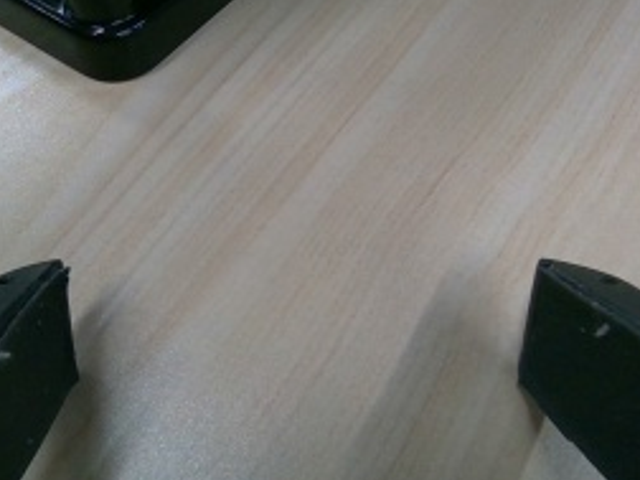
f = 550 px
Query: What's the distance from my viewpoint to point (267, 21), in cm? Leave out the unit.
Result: 14.7
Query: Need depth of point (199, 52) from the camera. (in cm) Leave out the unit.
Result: 13.9
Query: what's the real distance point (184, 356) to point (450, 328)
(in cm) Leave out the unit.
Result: 5.2
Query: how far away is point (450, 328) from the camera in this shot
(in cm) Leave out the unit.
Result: 11.1
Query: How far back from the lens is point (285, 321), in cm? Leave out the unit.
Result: 10.7
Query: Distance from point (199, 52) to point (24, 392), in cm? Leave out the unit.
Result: 9.9
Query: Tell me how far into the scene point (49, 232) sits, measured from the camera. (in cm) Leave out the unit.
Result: 10.9
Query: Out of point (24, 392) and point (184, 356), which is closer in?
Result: point (24, 392)
